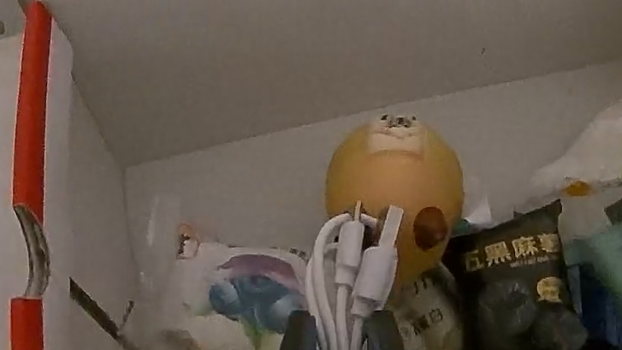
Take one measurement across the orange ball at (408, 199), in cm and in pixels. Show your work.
Physical size ~ 4.8 cm
Endpoints: (345, 138), (448, 238)
Size in pixels = sqrt((448 - 345)**2 + (238 - 138)**2) = 144 px
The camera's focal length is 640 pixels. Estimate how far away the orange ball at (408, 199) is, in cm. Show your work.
Distance = focal length * physical size / size in pixels = 640 * 4.8 / 144 = 21.3 cm
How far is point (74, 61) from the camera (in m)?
0.23
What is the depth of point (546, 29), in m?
0.29
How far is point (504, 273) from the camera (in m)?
0.21
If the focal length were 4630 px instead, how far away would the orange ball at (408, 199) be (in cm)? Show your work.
Distance = focal length * physical size / size in pixels = 4630 * 4.8 / 144 = 154.3 cm
